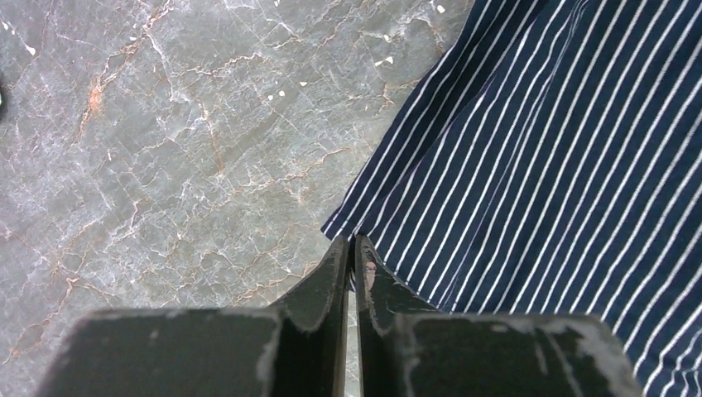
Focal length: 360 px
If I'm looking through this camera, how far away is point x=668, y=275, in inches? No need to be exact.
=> approx. 6 inches
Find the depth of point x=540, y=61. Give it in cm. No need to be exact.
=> approx. 15 centimeters
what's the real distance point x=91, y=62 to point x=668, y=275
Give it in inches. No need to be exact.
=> approx. 13 inches
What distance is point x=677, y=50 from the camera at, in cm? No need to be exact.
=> approx. 14 centimeters
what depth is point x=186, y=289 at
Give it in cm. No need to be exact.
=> approx. 25 centimeters
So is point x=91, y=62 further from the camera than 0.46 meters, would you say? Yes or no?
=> no
